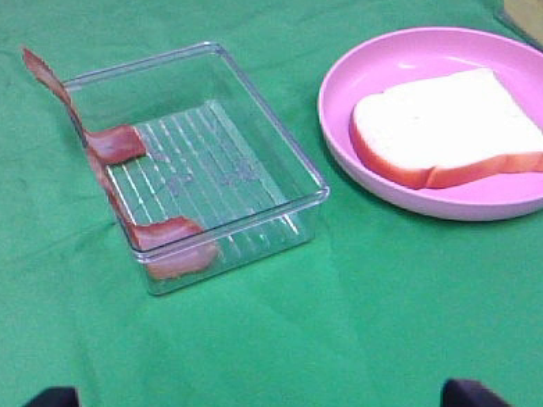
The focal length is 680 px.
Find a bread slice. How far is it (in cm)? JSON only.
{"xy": [449, 129], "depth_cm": 50.7}
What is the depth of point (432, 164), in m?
0.49
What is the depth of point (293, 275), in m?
0.45
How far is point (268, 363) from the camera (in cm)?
41.0
